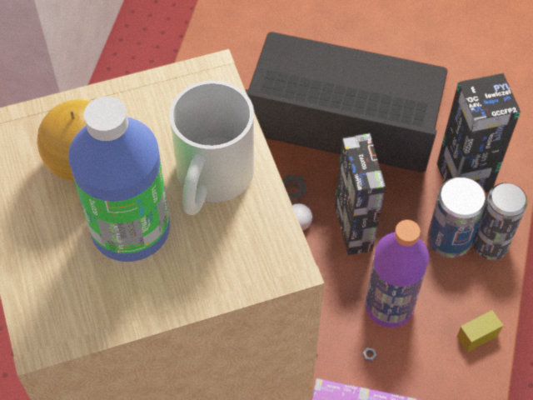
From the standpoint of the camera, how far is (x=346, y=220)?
4.790 ft

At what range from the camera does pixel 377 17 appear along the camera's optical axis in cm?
173.1

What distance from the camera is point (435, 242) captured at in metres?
1.473

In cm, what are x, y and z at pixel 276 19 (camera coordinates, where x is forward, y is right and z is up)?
(172.8, 1.6, 30.5)

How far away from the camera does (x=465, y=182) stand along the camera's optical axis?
55.68 inches

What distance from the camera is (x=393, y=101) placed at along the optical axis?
1.623m

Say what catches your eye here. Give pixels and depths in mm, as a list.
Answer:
- can (455,217): 1391 mm
- box (359,193): 1348 mm

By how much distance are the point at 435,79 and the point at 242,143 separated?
88.5 centimetres

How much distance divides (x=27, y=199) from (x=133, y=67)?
1.922m

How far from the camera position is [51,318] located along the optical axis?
0.823 metres

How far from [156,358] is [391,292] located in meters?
0.552

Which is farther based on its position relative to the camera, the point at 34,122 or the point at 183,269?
the point at 34,122

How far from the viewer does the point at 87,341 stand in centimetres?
81.2

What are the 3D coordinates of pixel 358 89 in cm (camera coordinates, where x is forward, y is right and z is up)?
(163.6, 14.7, 17.7)

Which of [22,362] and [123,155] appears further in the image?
[22,362]

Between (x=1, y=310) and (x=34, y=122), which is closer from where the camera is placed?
(x=34, y=122)

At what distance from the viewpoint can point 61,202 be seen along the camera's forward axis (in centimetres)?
88.0

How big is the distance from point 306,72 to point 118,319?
903mm
